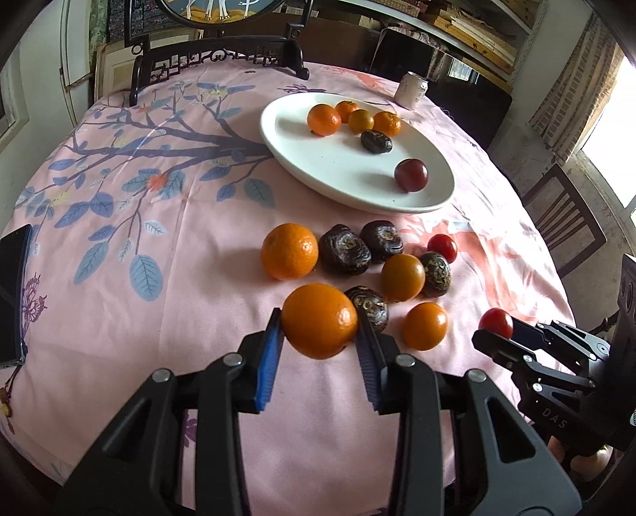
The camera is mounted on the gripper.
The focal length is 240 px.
Input: At which pixel can you see an orange, and how far away, in inches?
Output: (320,320), 4.0in
